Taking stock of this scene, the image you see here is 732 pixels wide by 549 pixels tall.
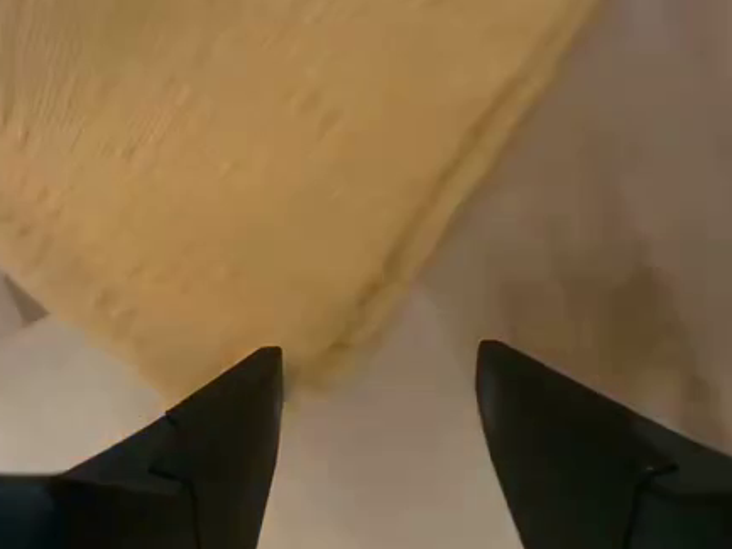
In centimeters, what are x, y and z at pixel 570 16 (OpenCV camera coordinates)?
(3.8, -4.9, 10.5)

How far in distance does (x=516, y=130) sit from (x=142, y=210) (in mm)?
85

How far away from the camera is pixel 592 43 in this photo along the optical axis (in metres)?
0.11

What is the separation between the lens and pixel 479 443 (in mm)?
120

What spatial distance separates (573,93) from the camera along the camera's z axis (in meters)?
0.11

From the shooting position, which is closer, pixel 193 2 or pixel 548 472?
pixel 548 472

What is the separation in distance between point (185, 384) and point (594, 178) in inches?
3.94

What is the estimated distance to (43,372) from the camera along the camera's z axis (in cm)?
13.6

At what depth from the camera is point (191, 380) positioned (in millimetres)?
127

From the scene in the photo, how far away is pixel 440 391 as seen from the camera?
4.72 inches

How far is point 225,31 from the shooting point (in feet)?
0.38

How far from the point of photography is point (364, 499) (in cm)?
12.6

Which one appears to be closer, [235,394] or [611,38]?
[235,394]

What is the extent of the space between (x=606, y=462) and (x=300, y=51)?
0.311 ft

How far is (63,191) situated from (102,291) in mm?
26

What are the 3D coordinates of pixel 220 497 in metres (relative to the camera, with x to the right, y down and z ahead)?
(-0.017, 0.027, 0.064)

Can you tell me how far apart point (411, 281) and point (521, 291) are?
0.02m

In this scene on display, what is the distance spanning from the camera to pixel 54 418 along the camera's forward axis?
0.14 metres

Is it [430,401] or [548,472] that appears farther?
[430,401]

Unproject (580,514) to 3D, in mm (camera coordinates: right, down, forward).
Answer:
(28, 31, 72)

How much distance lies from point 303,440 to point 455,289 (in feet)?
0.16
